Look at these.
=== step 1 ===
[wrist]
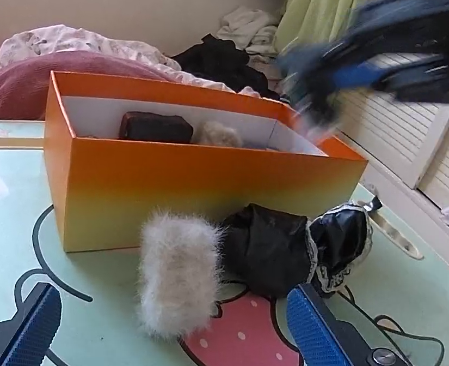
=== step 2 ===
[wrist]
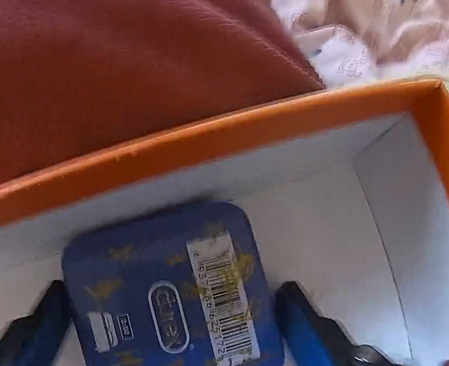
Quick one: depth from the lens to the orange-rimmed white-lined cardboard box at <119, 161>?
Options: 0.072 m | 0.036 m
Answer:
0.072 m
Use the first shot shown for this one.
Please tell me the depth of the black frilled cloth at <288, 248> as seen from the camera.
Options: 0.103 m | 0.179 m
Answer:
0.179 m
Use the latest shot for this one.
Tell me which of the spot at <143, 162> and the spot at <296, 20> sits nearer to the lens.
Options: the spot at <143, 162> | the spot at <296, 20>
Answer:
the spot at <143, 162>
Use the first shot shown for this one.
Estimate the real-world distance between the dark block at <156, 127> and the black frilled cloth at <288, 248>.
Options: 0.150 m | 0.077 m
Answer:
0.150 m
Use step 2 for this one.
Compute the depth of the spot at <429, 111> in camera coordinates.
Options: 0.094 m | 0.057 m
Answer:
0.094 m
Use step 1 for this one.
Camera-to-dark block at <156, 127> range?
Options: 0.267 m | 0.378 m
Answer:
0.267 m
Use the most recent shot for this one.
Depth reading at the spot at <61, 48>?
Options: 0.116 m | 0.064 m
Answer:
0.116 m
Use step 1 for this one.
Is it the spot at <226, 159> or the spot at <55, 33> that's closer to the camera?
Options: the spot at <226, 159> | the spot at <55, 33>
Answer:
the spot at <226, 159>
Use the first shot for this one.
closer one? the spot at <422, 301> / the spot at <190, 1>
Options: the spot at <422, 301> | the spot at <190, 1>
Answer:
the spot at <422, 301>
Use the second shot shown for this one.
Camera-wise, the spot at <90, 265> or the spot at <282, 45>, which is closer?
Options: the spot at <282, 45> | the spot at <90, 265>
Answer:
the spot at <90, 265>
